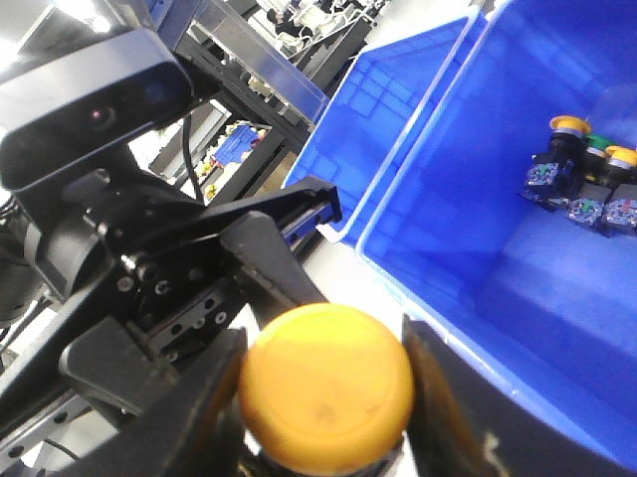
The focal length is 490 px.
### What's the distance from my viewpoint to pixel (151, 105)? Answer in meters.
The z-distance from the camera to pixel (151, 105) is 0.183 meters.

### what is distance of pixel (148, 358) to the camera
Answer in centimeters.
The range from the camera to pixel (148, 358) is 15.2 centimeters.

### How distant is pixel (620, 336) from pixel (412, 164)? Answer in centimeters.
From pixel (412, 164) to pixel (620, 336) it is 24.3 centimeters.

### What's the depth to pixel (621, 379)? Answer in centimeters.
In this image, the depth of pixel (621, 379) is roughly 39.1 centimeters.

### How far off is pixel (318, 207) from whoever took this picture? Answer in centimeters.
In this image, the depth of pixel (318, 207) is roughly 22.4 centimeters.

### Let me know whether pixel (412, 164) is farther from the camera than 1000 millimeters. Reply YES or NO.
NO

